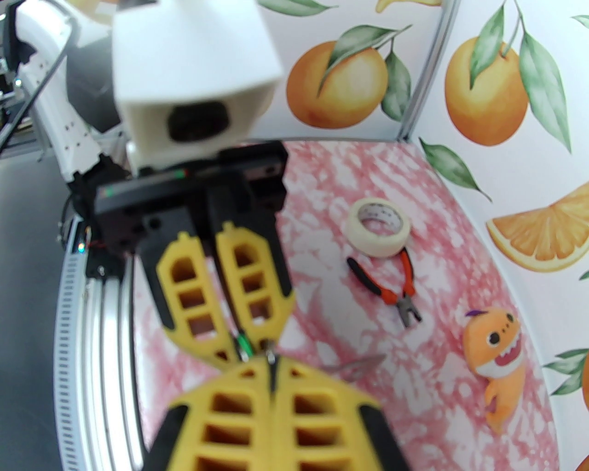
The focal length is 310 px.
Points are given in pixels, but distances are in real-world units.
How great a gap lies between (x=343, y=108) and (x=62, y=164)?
2.209 feet

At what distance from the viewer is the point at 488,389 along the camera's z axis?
1.082 feet

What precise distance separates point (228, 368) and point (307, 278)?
0.366 metres

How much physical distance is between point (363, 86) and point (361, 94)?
0.026 meters

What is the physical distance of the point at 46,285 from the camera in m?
0.388

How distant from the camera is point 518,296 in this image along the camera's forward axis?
1.598 ft

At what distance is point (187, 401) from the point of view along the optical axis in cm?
6.2

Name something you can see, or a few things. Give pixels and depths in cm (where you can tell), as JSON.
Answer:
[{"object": "bright green key", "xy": [243, 342], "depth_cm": 11.8}, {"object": "grey metal keyring", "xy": [270, 354]}]

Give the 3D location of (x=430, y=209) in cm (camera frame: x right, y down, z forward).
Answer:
(33.9, -2.8, 61.5)

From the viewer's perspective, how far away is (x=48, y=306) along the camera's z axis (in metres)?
0.367

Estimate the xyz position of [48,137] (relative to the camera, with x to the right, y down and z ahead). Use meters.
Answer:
(-0.577, -0.214, 0.581)

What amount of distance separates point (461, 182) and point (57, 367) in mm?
910

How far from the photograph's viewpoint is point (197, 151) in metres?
0.097

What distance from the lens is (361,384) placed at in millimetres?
365

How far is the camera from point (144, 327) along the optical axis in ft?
1.253

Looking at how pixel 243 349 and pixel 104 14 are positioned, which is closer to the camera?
pixel 243 349

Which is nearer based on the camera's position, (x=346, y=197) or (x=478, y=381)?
(x=478, y=381)

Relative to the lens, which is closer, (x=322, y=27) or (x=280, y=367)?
(x=280, y=367)
